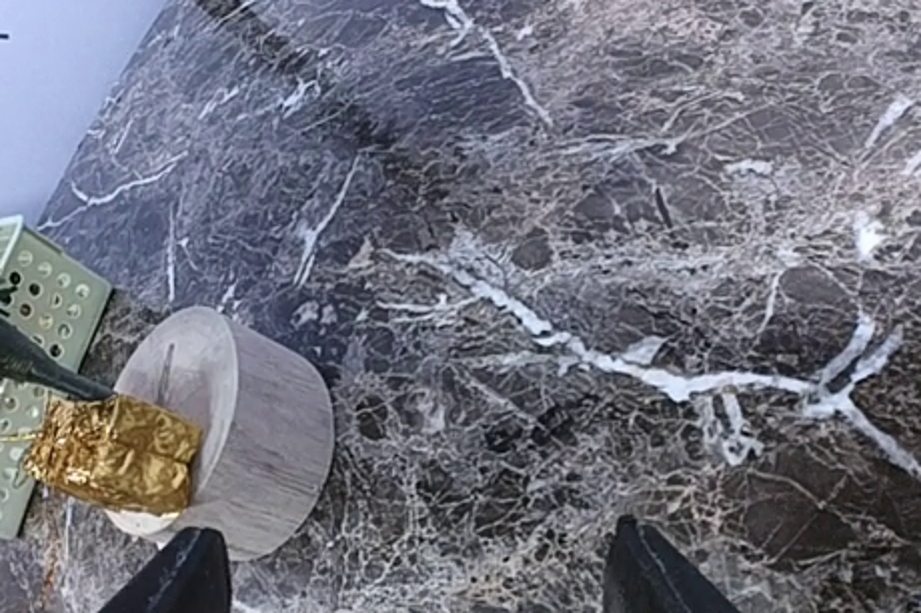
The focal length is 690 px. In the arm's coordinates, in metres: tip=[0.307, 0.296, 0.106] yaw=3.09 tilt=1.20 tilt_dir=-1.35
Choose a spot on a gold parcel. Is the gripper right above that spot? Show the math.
Gold parcel: pixel (113, 455)
Spot straight below the gripper: (630, 601)
Offset right in the image ≈ -0.127 m
Offset up in the image ≈ 0.042 m
Image right, in the arm's axes = (cos(yaw), sin(yaw)) = (cos(3.09), sin(3.09)) = (-0.999, 0.052)
Image up, in the arm's axes = (-sin(yaw), cos(yaw)) = (-0.052, -0.999)
Move = offset right * image right + offset up * image up = -0.127 * (-0.999, 0.052) + 0.042 * (-0.052, -0.999) = (0.125, -0.049) m
New position = tip + move = (0.307, 0.296) + (0.125, -0.049) = (0.432, 0.247) m
Length of the move = sqrt(0.125^2 + (-0.049)^2) = 0.134 m
Lined up (within 0.02 m)? 0.134 >= 0.02, so no
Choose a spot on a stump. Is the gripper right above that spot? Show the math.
Stump: pixel (263, 425)
Spot straight below the gripper: (630, 601)
Offset right in the image ≈ -0.109 m
Offset up in the image ≈ 0.066 m
Image right, in the arm's axes = (cos(yaw), sin(yaw)) = (cos(3.09), sin(3.09)) = (-0.999, 0.052)
Image up, in the arm's axes = (-sin(yaw), cos(yaw)) = (-0.052, -0.999)
Move = offset right * image right + offset up * image up = -0.109 * (-0.999, 0.052) + 0.066 * (-0.052, -0.999) = (0.105, -0.072) m
New position = tip + move = (0.307, 0.296) + (0.105, -0.072) = (0.412, 0.224) m
Length of the move = sqrt(0.105^2 + (-0.072)^2) = 0.127 m
Lined up (within 0.02 m)? 0.127 >= 0.02, so no
